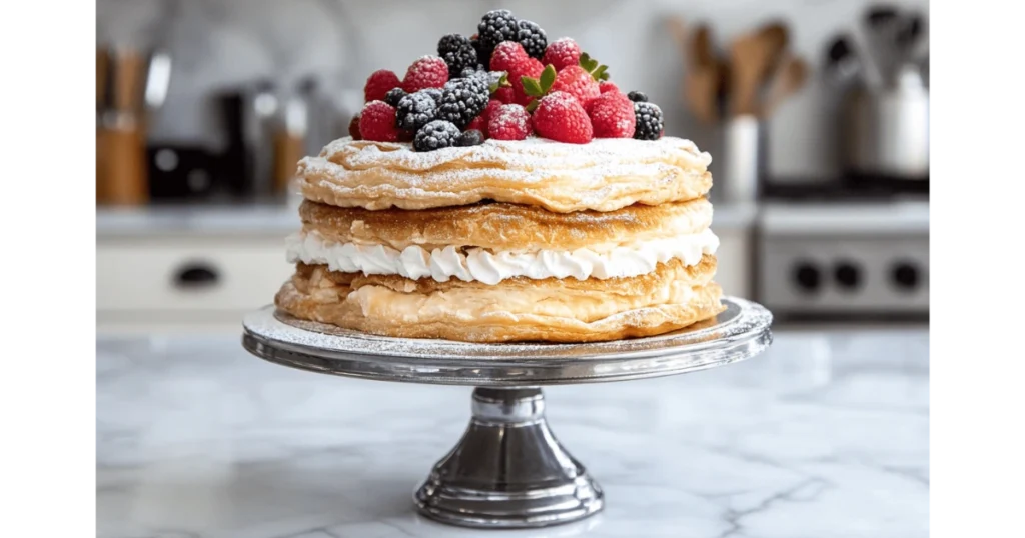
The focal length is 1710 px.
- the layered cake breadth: 19.0 centimetres
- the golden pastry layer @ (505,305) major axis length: 20.3 centimetres
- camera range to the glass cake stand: 81.7 centimetres
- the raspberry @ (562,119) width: 2.2 centimetres
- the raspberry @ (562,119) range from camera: 79.0 centimetres
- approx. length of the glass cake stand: 23.6 centimetres
